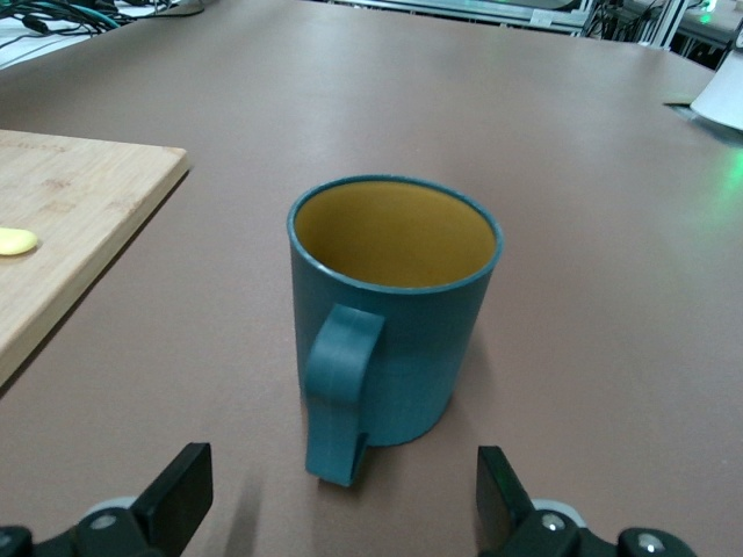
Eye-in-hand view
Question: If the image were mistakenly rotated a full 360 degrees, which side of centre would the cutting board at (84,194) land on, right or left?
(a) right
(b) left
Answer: (b) left

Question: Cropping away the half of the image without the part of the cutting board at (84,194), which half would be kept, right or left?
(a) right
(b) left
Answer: (b) left

